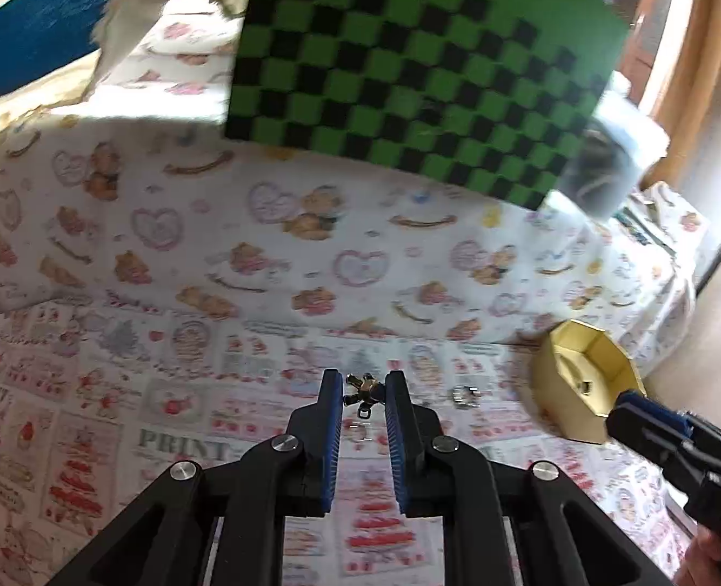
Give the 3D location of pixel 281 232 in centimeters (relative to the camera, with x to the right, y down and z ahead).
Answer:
(-4.4, -3.4, 18.2)

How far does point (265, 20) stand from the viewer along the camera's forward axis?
8.8 cm

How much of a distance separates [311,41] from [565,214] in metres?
0.195

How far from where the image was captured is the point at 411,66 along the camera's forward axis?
0.108 meters

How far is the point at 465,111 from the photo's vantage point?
124 millimetres

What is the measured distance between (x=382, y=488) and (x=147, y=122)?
0.236m

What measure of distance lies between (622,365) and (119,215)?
45.2cm

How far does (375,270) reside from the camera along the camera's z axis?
8.42 inches

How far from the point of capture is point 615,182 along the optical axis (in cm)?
19.7

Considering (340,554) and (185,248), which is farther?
(185,248)

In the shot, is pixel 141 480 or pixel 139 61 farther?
pixel 139 61

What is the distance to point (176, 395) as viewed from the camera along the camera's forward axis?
0.552 ft

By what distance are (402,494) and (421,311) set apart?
186 mm

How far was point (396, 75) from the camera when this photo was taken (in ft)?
0.363

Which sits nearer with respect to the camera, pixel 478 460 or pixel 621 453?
pixel 478 460

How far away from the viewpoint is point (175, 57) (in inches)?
6.96

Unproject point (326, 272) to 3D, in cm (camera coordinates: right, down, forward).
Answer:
(-2.2, -1.3, 20.9)
